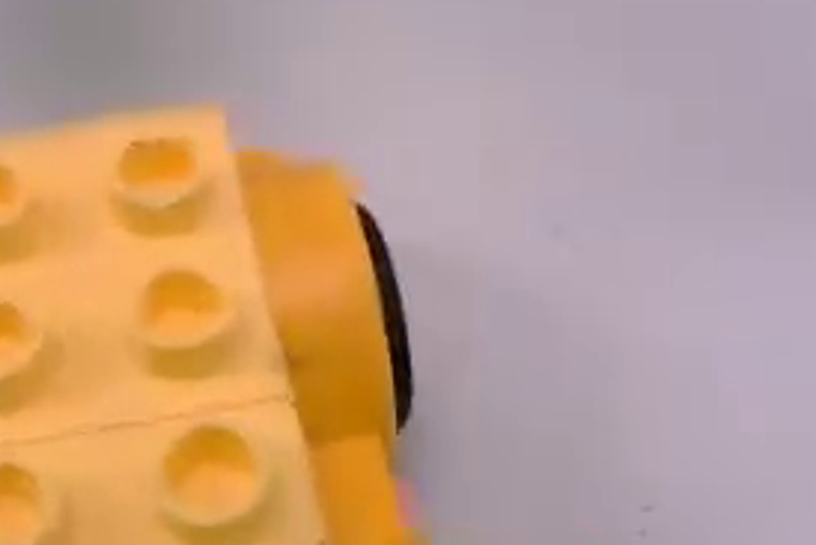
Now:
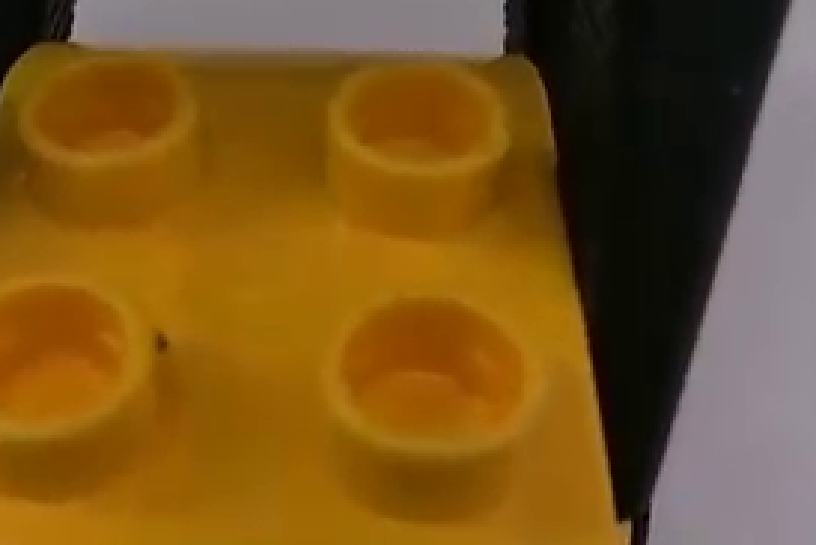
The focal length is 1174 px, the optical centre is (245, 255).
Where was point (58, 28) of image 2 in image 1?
moved
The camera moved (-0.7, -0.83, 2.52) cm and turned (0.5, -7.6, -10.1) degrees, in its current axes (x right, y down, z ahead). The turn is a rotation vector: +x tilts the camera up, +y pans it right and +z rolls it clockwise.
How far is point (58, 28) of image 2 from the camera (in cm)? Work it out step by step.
Match in image 1: it moved, so can't triangulate
Depth by eye: about 10.5 cm
